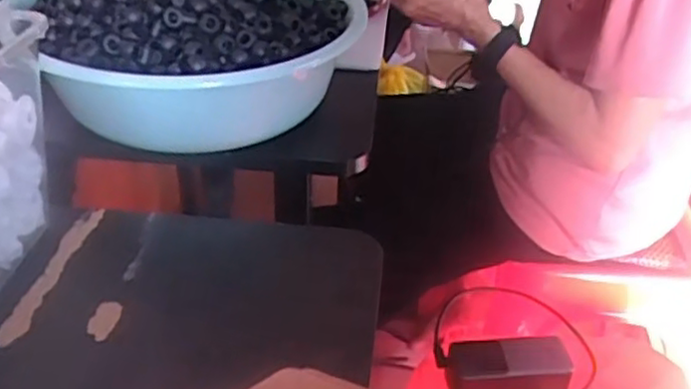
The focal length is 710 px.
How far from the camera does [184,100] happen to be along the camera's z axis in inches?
21.16

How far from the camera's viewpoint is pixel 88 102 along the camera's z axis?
55.6 centimetres

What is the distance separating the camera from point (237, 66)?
56.2cm

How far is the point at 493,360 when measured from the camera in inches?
29.21

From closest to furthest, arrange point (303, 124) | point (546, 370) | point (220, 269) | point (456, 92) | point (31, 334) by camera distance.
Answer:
point (31, 334), point (220, 269), point (303, 124), point (546, 370), point (456, 92)

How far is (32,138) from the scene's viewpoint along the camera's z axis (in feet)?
1.606

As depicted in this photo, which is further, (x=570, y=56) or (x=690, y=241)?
(x=690, y=241)

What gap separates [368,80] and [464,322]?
61.4 cm

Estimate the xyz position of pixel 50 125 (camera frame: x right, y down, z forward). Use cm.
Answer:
(-24.1, -5.7, 60.7)

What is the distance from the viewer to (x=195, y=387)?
424 mm

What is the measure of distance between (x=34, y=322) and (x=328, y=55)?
0.288 m

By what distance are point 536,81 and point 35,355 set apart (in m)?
0.597

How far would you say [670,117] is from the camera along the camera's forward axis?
2.552 feet

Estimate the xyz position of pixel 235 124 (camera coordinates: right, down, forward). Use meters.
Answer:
(-0.088, -0.057, 0.586)

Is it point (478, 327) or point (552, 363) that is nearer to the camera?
point (552, 363)

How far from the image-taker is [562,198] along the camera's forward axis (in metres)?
0.853

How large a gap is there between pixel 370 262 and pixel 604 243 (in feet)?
1.587

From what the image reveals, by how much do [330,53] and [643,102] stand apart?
35.0 centimetres

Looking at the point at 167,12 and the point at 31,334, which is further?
the point at 167,12

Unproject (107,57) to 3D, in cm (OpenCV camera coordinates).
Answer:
(-18.0, -10.4, 56.0)

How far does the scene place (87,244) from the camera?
0.511 meters

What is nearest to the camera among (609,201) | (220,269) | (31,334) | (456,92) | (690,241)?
(31,334)

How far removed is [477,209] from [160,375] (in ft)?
2.063
